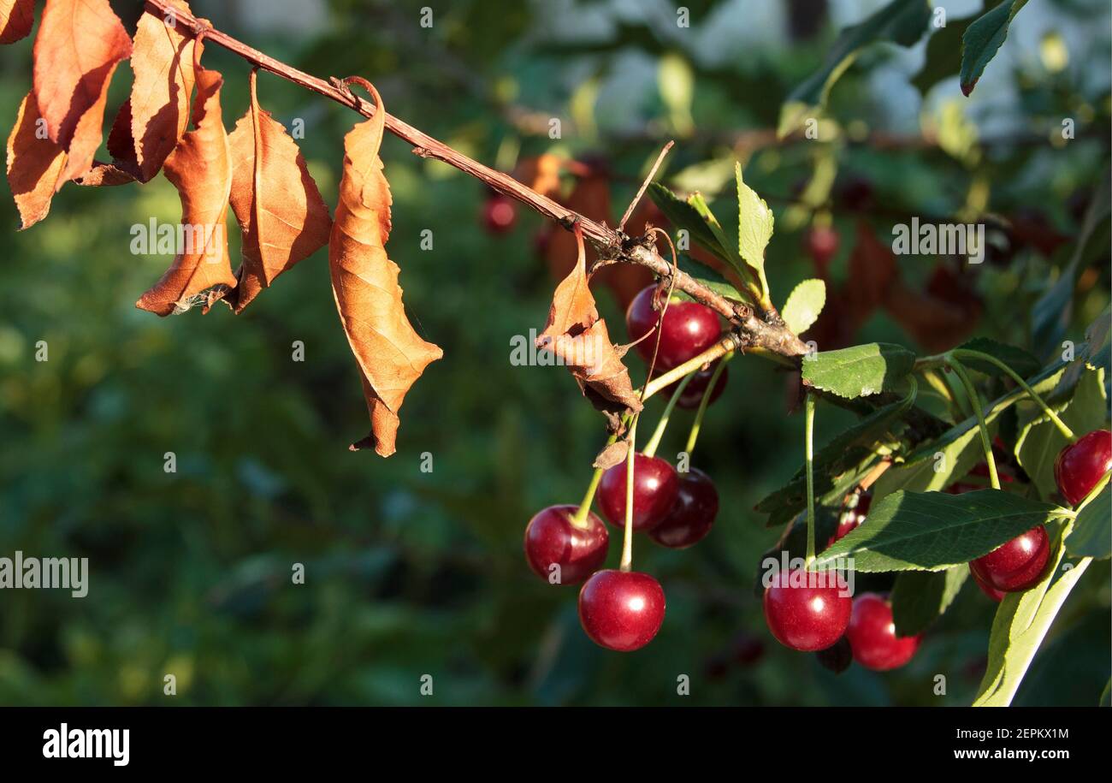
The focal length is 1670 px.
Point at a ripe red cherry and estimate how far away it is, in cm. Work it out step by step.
Position in the image: (674, 329)
Edge pixels: (626, 320), (718, 338)
Size in pixels = √((718 - 626)² + (338 - 320)²) = 94 px
Real size ≈ 2.2 cm
Depth = focal length · real size / size in pixels = 1670 · 2.2 / 94 = 39.1 cm
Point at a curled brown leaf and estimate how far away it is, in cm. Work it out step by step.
Position in the image: (371, 286)
Edge pixels: (365, 86), (392, 453)
Size in pixels = √((392 - 365)² + (453 - 86)²) = 368 px
Real size ≈ 7.4 cm
Depth = focal length · real size / size in pixels = 1670 · 7.4 / 368 = 33.6 cm
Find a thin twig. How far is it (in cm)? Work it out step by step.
Position in the image: (645, 185)
Edge pixels: (618, 229), (671, 141)
Size in pixels = √((671 - 618)² + (229 - 141)²) = 103 px
Real size ≈ 2.1 cm
Depth = focal length · real size / size in pixels = 1670 · 2.1 / 103 = 34.0 cm
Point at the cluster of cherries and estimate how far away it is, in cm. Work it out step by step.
Position in the image: (655, 496)
Edge pixels: (592, 637), (692, 303)
Size in pixels = √((692 - 592)² + (637 - 303)²) = 349 px
Real size ≈ 8.0 cm
Depth = focal length · real size / size in pixels = 1670 · 8.0 / 349 = 38.3 cm
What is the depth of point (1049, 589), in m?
0.36
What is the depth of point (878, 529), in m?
0.34
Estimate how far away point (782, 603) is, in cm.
35.9
